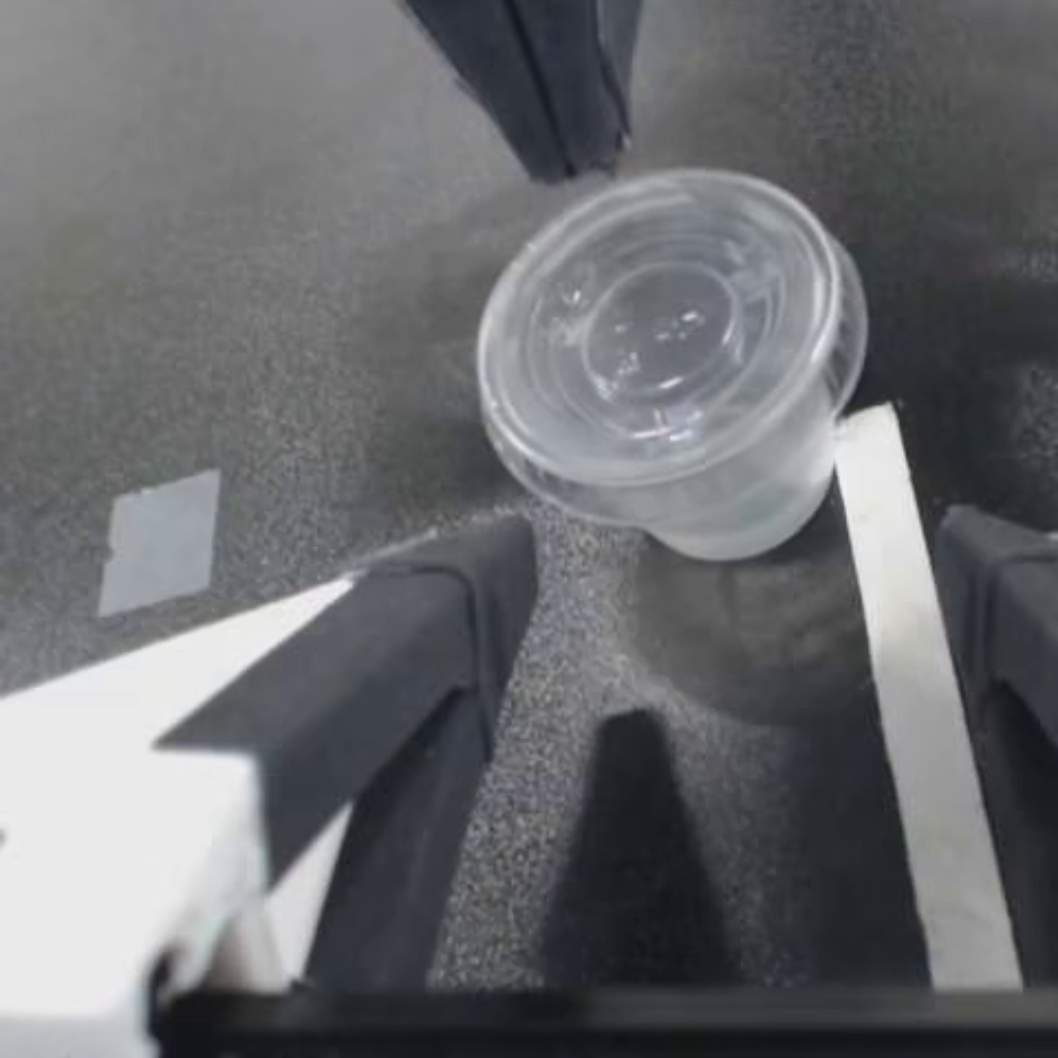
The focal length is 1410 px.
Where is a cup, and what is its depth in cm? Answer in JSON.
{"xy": [673, 351], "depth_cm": 14.7}
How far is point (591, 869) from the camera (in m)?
0.16
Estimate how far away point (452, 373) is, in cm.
20.5
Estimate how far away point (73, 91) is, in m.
0.27
